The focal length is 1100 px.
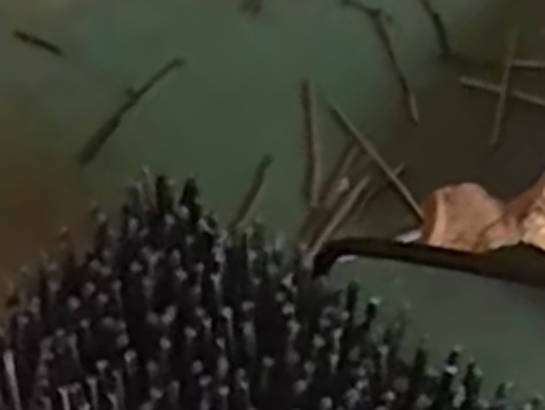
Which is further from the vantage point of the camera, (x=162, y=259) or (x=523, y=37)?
(x=523, y=37)

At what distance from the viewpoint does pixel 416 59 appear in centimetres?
70.1

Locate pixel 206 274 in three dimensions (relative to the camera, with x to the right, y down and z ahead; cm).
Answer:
(-2.6, 2.8, 43.6)

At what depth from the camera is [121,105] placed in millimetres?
680

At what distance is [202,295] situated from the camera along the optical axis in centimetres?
43.1

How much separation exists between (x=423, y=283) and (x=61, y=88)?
0.27 metres

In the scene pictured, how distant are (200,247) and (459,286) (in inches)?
6.83

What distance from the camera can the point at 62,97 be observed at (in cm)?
69.5

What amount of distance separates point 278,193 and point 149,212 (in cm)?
17.3

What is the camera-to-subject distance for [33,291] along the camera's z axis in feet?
1.46

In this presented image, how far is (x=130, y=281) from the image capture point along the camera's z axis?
1.429 ft

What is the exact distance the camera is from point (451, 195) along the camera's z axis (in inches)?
22.30

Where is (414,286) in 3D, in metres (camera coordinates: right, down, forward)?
(0.074, 0.042, 0.570)

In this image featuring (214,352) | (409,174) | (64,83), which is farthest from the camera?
(64,83)

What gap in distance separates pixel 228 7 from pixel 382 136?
6.10 inches

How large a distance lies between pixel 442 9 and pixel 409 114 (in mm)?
107

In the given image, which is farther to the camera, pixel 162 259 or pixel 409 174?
pixel 409 174

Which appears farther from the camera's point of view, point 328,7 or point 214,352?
point 328,7

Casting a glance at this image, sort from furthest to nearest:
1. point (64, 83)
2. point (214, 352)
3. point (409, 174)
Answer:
point (64, 83)
point (409, 174)
point (214, 352)

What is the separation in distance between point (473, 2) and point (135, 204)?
36.2 cm

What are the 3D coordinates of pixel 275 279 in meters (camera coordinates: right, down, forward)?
(0.001, 0.030, 0.438)

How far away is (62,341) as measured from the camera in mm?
423

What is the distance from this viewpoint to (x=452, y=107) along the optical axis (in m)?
0.67
